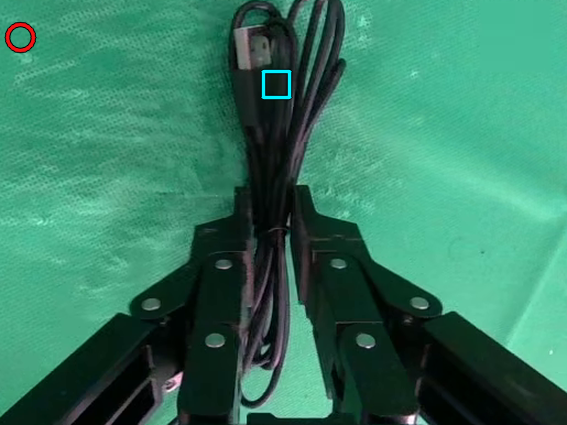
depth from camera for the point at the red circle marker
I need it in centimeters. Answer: It's roughly 12.8cm from the lens.
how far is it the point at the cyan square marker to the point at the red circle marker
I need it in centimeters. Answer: About 7.6cm.
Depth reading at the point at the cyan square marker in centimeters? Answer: The camera is 14.9cm from the point at the cyan square marker.
